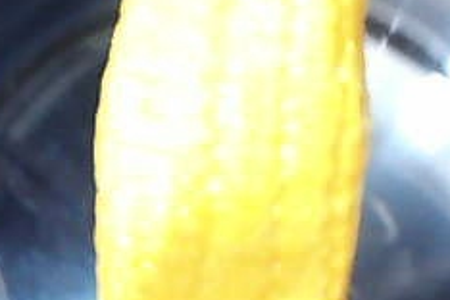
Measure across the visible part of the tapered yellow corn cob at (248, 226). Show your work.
Real size ≈ 3.4 cm
Edge pixels: (94, 222), (355, 229)
Apparent size = √((355 - 94)² + (229 - 222)²) = 261 px
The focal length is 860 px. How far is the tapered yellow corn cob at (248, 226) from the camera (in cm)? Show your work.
Depth = focal length · real size / apparent size = 860 · 3.4 / 261 = 11.2 cm
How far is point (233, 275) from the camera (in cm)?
11.0
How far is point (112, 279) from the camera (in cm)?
11.3
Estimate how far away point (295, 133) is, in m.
0.108
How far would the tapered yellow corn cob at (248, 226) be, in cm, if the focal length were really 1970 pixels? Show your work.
Depth = focal length · real size / apparent size = 1970 · 3.4 / 261 = 25.7 cm
